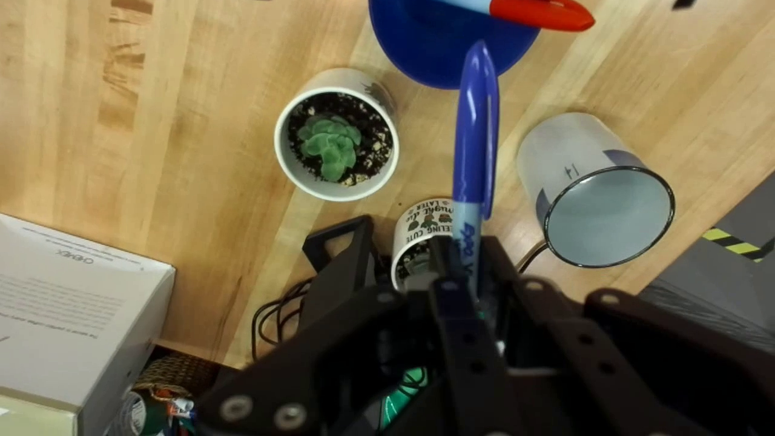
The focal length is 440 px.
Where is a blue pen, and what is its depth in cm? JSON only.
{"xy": [474, 137], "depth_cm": 14.4}
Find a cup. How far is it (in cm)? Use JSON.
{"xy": [424, 54], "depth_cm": 22.9}
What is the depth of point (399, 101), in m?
0.32
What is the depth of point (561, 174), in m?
0.26
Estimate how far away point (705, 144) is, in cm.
33.5
